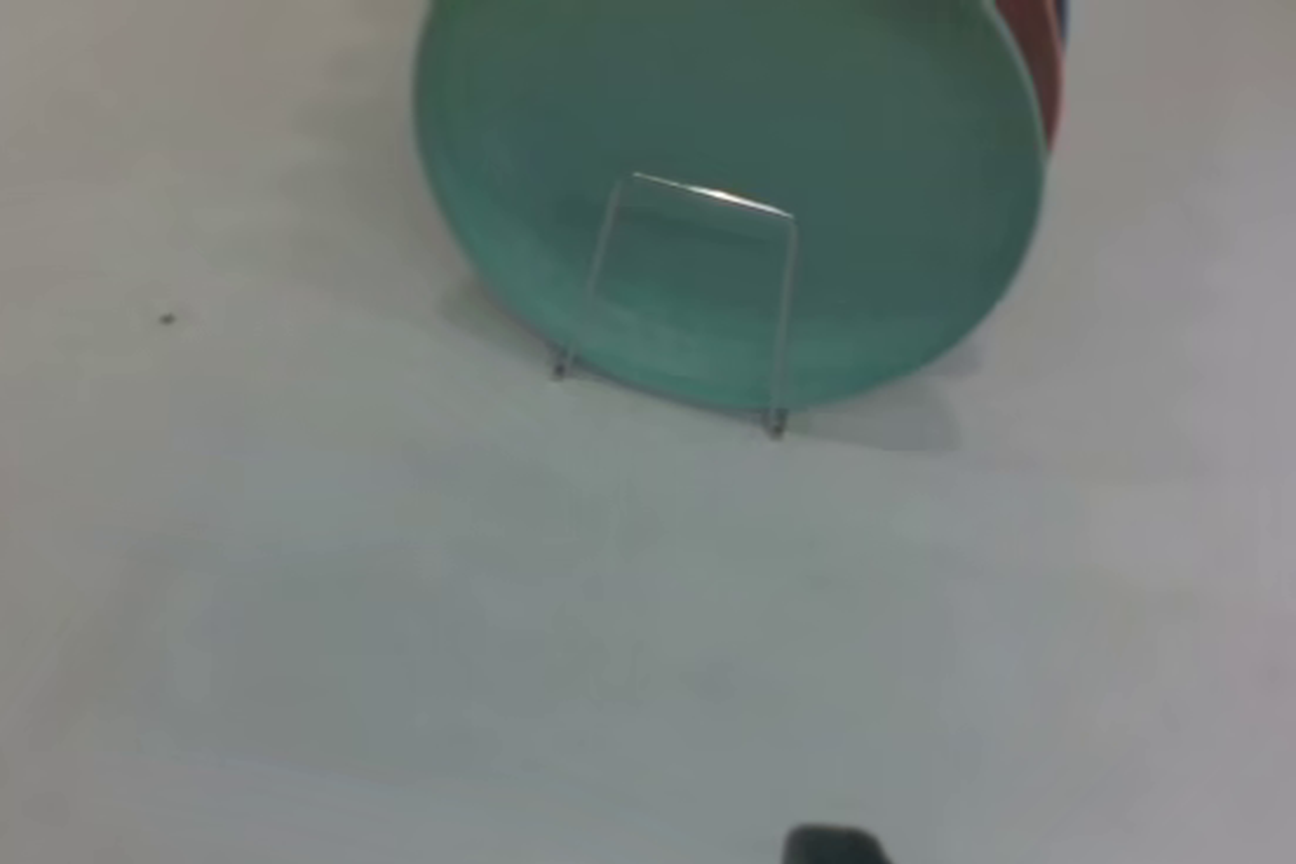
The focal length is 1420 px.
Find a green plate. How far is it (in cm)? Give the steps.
Pixel: (733, 189)
Edges: (444, 214), (1038, 214)
Apparent size = 1038 − 444 = 594 px
Real size ≈ 20.5 cm
Distance from the camera = focal length × real size / apparent size = 1420 × 20.5 / 594 = 49.0 cm
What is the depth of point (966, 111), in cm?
44.6
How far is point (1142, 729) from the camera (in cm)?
47.5
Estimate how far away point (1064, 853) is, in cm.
45.2
